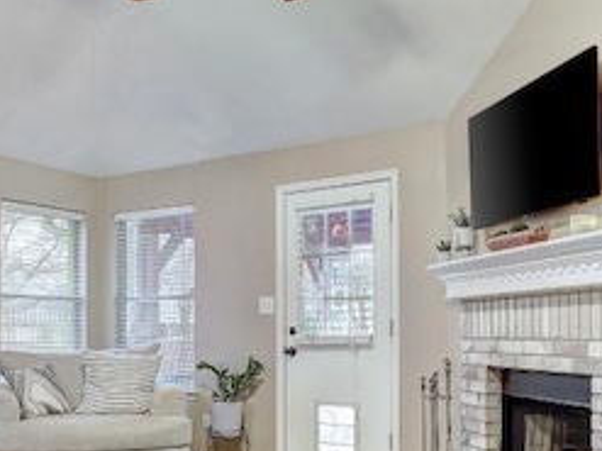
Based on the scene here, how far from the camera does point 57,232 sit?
18.6 ft

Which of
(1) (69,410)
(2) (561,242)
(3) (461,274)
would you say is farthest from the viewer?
(1) (69,410)

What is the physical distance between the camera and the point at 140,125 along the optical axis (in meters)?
5.29

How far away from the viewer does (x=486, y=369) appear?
386cm

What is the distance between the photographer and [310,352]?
4.94 meters

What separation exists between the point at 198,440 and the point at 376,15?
321cm

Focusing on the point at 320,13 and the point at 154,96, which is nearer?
the point at 320,13

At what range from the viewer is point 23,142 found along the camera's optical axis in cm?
517

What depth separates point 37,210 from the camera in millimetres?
5487

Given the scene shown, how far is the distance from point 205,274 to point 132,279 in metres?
0.80

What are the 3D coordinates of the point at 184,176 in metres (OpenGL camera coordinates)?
(-0.95, 0.36, -5.64)

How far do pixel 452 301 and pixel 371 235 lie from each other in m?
0.83

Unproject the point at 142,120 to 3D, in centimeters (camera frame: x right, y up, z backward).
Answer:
(-118, 74, -524)

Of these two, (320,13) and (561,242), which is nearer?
(561,242)

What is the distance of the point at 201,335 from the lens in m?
5.37

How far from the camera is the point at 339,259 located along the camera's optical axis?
195 inches

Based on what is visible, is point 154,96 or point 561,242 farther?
point 154,96

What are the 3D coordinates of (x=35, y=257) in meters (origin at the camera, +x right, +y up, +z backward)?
(-2.13, -0.26, -5.45)

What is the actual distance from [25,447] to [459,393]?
2674 millimetres

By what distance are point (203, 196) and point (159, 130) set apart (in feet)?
1.96

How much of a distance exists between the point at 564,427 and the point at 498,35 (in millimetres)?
2095

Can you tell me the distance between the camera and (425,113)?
4.71 meters

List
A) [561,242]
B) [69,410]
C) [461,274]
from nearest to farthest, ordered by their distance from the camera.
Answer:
[561,242], [461,274], [69,410]
